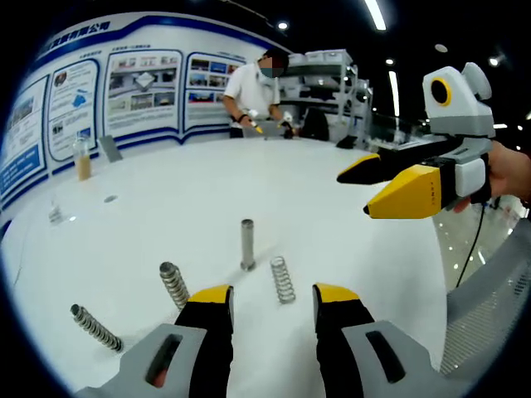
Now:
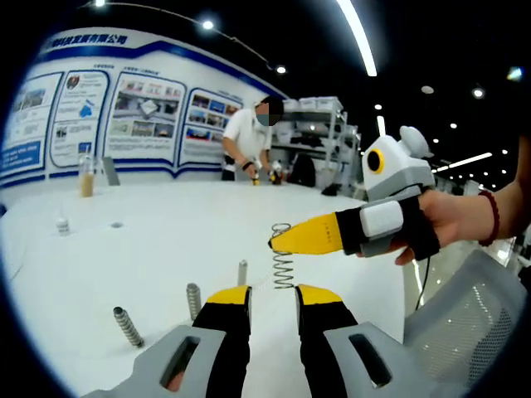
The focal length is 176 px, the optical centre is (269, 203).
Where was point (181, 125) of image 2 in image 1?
[182, 91]
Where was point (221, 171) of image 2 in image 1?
[229, 130]
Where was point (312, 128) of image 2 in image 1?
[321, 82]
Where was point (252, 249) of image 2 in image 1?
[261, 208]
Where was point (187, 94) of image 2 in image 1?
[185, 59]
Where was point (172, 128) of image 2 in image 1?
[173, 96]
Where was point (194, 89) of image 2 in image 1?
[191, 53]
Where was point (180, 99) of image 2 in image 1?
[177, 65]
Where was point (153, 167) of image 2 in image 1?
[158, 136]
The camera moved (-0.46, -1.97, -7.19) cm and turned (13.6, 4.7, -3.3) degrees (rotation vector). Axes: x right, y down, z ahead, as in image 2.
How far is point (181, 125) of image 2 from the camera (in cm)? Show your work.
Same point in image 1: (182, 91)
Lens distortion: too large to triangulate
Estimated depth ≈ 190.0 cm
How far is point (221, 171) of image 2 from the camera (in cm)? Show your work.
Same point in image 1: (229, 130)
Lens distortion: too large to triangulate
Estimated depth ≈ 266.5 cm
